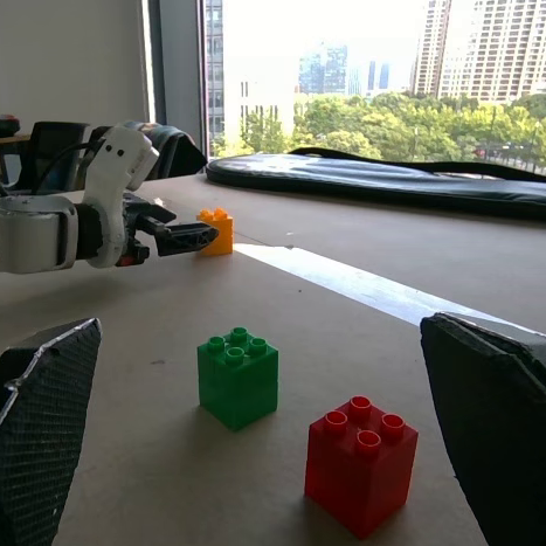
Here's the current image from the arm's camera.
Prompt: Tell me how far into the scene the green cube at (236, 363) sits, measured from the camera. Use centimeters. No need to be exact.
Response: About 22 cm.

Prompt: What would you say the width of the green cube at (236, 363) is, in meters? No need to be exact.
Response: About 0.04 m.

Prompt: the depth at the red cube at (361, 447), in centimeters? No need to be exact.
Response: About 16 cm.

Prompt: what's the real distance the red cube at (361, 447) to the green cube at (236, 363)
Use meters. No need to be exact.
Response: About 0.08 m.

